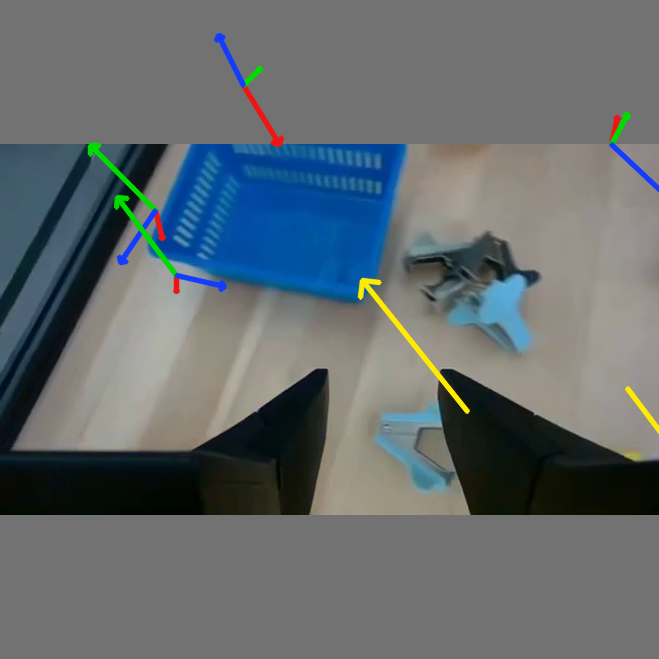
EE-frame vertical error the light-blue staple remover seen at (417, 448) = down: 10.0cm
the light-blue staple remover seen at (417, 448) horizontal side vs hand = right
